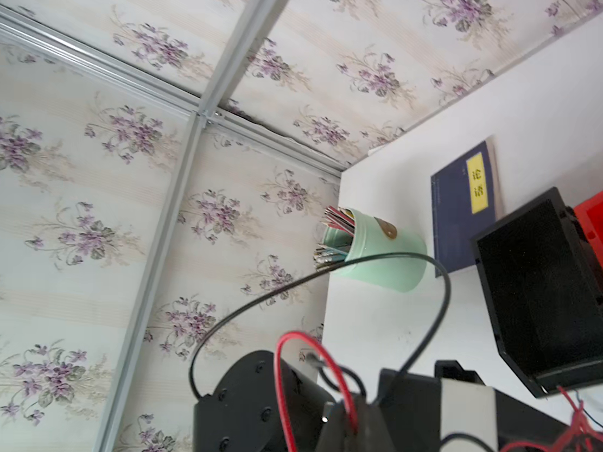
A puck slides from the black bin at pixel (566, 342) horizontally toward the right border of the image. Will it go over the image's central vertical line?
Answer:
no
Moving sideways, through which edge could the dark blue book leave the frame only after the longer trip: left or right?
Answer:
left
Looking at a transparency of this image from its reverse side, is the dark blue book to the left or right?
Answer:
left
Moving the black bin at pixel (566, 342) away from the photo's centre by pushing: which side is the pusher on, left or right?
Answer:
left
